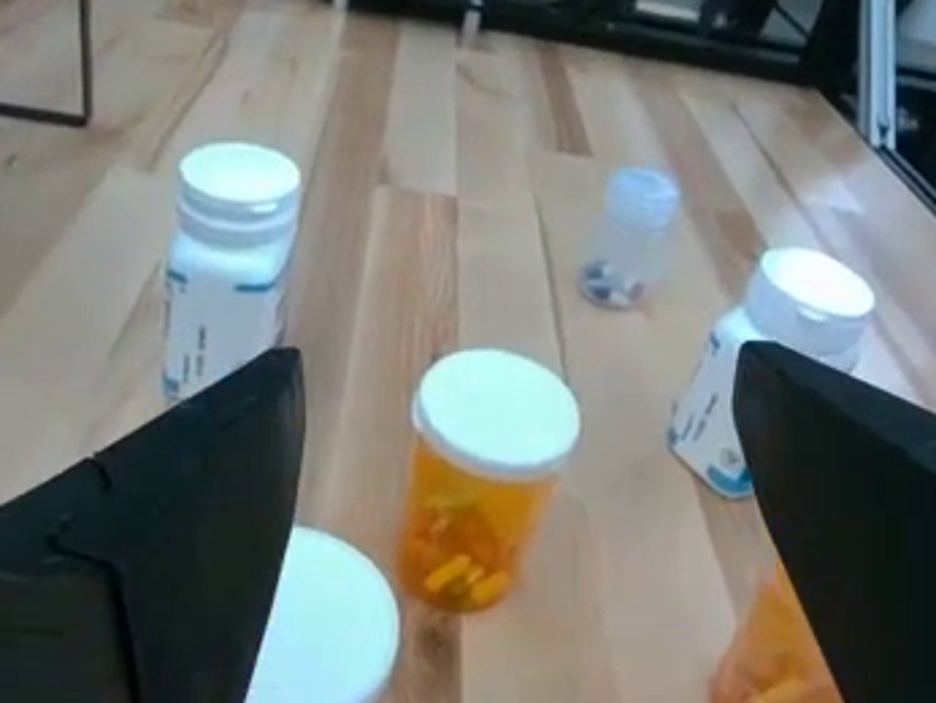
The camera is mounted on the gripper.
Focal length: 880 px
[request] Coming at the white cap at column 493, row 409 from the same side as the white bottle at column 242, row 179: is that the left or right in the camera image?
[reply] left
[request] Should a gripper that must stay clear of the white cap at column 493, row 409 avoid moving right from the white bottle at column 242, row 179, as seen by the camera?
[reply] yes
[request] Trimming the image upward from its lower edge, which of the white cap at column 493, row 409 or the white bottle at column 242, row 179 is the first to be trimmed off?
[reply] the white cap
